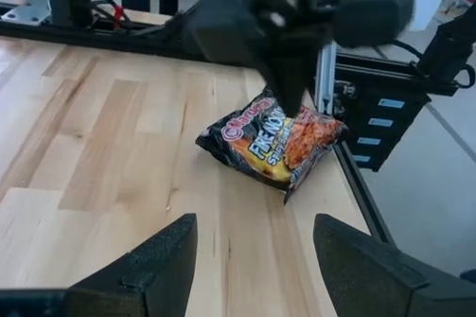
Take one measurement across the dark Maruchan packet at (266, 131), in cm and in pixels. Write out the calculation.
Actual size: about 10.1 cm
Opposite edges: (236, 111), (314, 164)
Size in pixels = sqrt((314 - 236)^2 + (164 - 111)^2) = 94 px
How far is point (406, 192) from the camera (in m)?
1.595
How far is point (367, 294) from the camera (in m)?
0.072
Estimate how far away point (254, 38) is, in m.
0.188
